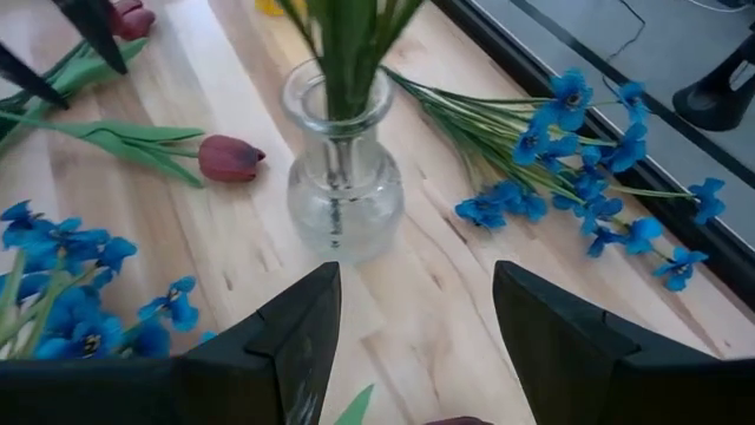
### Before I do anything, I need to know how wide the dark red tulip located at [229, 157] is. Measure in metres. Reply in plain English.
0.044 metres wide.

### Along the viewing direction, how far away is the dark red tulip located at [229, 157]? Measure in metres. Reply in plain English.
About 0.288 metres.

